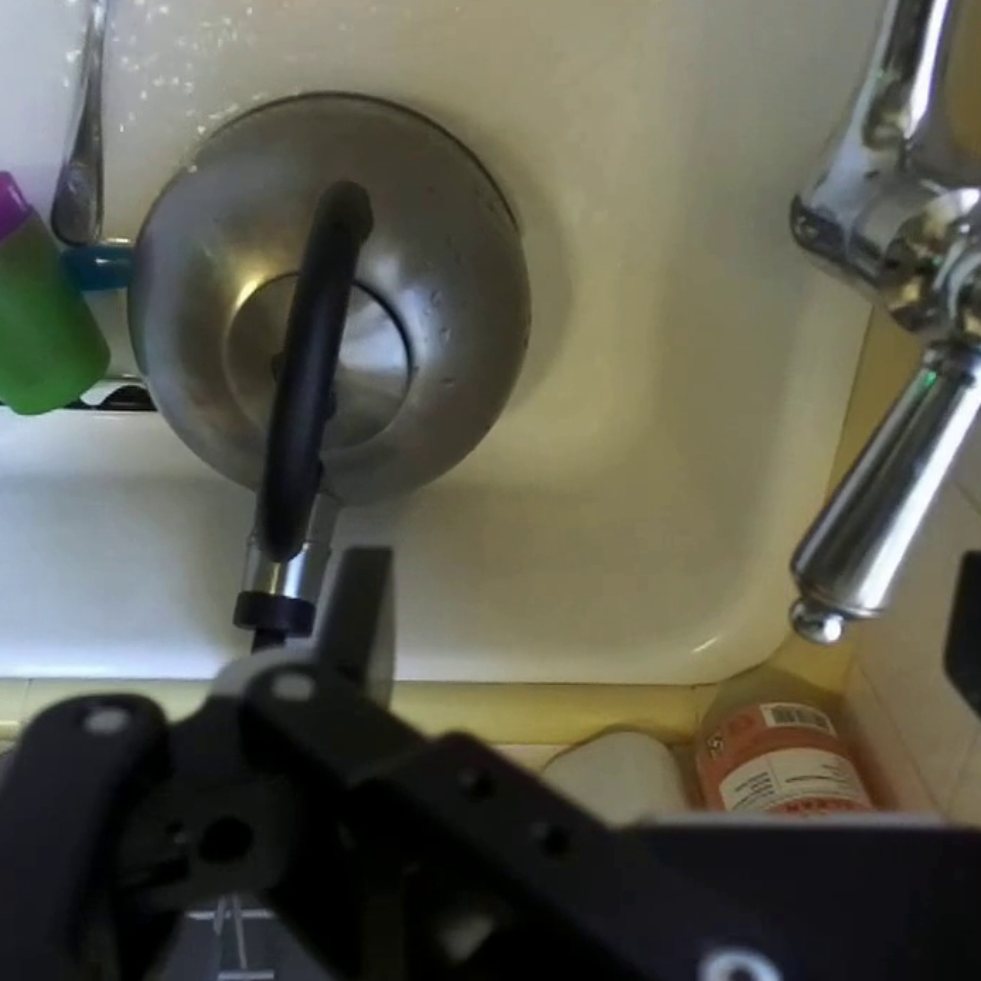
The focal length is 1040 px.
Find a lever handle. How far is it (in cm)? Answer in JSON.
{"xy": [859, 537], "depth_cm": 19.7}
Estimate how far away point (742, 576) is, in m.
0.465
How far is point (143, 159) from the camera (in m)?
0.510
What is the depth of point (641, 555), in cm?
51.4
